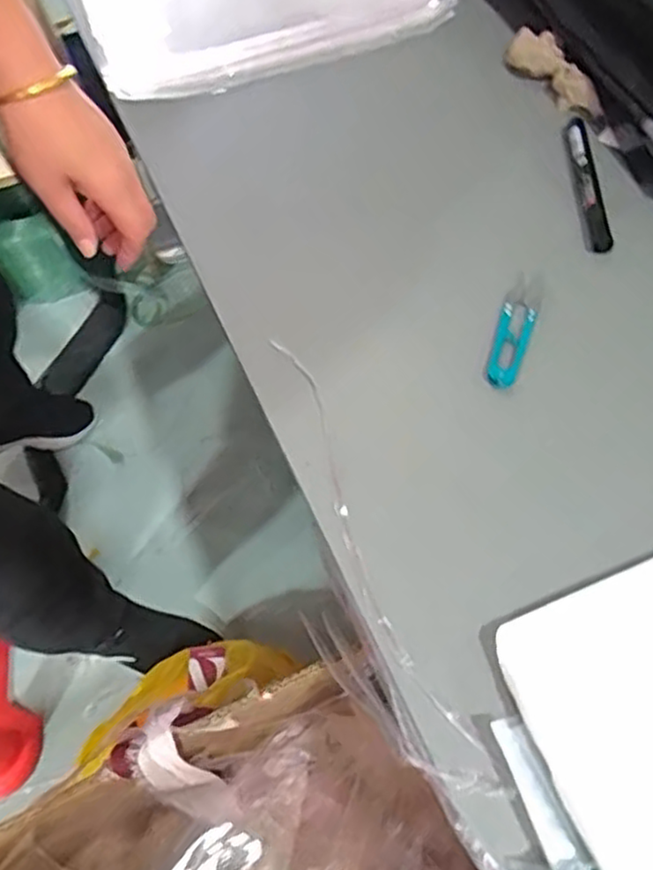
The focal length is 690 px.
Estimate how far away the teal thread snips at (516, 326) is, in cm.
48.9
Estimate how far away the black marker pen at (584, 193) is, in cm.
55.1
